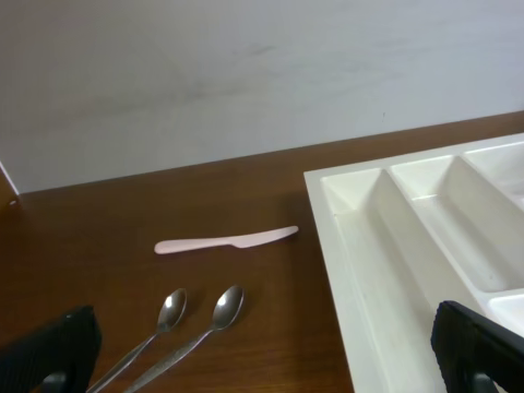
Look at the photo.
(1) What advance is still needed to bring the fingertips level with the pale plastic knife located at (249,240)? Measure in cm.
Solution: 27.6cm
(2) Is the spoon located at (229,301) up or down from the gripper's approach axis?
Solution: down
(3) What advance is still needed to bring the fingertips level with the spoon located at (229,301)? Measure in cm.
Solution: 17.2cm
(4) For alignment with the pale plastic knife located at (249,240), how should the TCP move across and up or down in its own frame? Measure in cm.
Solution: 2.2cm left, then 15.4cm down
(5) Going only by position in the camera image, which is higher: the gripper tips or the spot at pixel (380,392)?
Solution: the gripper tips
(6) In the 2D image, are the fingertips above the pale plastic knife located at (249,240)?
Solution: no
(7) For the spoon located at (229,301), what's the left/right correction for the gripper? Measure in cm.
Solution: 3.4cm left
